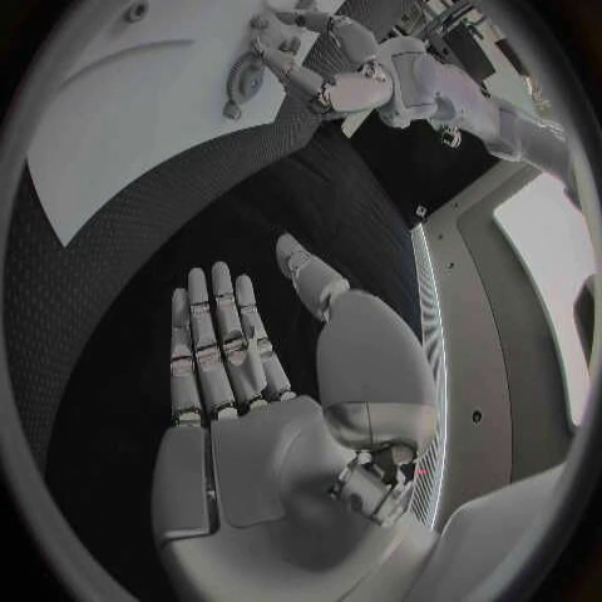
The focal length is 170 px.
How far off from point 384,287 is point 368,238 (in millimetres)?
393

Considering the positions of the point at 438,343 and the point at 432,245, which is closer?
the point at 438,343

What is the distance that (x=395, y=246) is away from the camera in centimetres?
181.3

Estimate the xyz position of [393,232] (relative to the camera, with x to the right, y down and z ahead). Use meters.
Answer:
(1.248, -0.701, 1.901)

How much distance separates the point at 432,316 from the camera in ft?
5.09

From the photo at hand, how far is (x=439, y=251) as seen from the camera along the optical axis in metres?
1.82

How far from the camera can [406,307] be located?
1.56 metres

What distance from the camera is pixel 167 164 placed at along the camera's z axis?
0.472 ft

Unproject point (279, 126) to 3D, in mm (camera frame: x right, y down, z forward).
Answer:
(-43, -341, 325)

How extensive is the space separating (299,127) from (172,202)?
445 millimetres

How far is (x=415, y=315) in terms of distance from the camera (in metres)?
1.66

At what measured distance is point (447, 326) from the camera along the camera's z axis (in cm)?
130.3

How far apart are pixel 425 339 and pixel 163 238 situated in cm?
212.7

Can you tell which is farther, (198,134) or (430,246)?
(430,246)

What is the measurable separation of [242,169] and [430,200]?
10.230 ft

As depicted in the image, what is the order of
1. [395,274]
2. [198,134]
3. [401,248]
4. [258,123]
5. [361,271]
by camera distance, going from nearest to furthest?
[198,134], [258,123], [361,271], [395,274], [401,248]

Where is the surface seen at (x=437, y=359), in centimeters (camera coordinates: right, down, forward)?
(137.6, 46.5, 127.1)

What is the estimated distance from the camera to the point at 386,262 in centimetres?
153.8

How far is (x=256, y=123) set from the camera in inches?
9.39

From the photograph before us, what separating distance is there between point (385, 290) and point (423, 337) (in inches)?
29.77

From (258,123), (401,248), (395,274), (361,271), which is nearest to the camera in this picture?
(258,123)

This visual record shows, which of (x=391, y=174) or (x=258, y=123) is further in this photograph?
(x=391, y=174)

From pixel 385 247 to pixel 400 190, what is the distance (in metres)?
1.35
